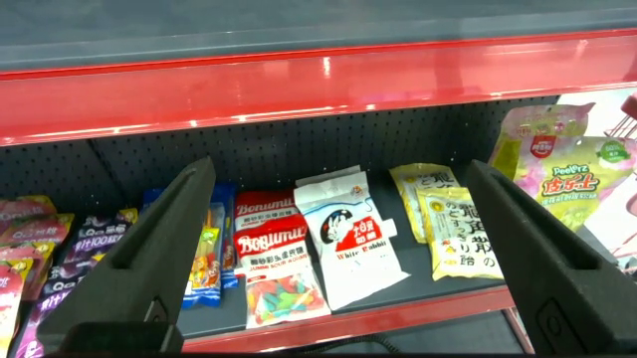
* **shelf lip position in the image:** (329,75)
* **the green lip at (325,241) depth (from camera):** can't see any green lip
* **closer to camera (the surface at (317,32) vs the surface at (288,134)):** the surface at (317,32)
